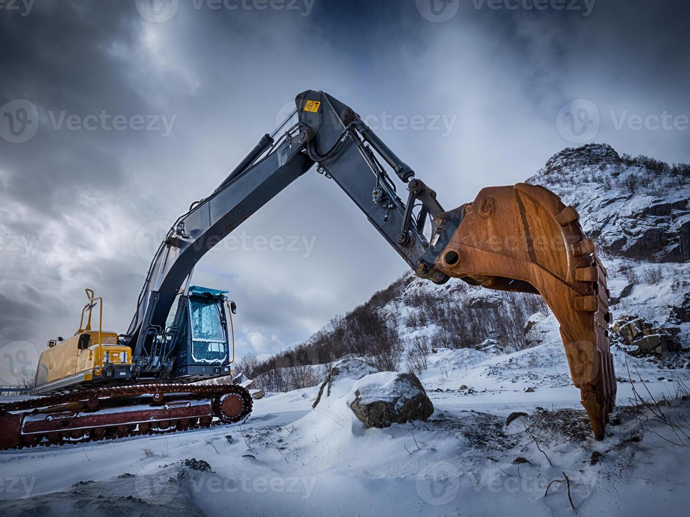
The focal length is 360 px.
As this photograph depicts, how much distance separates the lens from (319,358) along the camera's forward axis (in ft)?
80.2

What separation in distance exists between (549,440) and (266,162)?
4.92m

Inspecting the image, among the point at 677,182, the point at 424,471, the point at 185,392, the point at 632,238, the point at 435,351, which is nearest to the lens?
the point at 424,471

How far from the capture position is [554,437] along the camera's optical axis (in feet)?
9.47

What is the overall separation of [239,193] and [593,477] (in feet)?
17.8

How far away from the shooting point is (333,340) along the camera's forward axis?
28252 millimetres

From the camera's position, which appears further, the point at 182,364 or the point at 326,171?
the point at 182,364

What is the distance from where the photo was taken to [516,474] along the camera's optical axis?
7.82 feet

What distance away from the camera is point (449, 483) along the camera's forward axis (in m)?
2.37

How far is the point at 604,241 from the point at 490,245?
3042 centimetres

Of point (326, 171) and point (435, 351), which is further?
point (435, 351)

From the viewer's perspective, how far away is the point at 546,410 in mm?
4045

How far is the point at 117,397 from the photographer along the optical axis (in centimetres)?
546

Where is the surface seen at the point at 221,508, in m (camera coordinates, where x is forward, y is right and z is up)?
(2.06, -0.72, -1.46)

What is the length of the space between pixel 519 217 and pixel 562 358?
1012 centimetres

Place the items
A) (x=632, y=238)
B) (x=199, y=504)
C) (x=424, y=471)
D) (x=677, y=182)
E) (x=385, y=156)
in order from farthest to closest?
(x=677, y=182) > (x=632, y=238) > (x=385, y=156) > (x=424, y=471) > (x=199, y=504)

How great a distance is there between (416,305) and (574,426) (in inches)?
1164

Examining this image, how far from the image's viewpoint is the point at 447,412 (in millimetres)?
4455

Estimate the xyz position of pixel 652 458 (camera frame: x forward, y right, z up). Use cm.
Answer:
(215, 179, -117)

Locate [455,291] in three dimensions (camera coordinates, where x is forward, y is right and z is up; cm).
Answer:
(3336, 1013, -308)

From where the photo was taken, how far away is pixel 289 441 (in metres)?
4.08

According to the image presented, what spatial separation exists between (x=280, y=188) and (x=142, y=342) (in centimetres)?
397

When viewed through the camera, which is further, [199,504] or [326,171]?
[326,171]
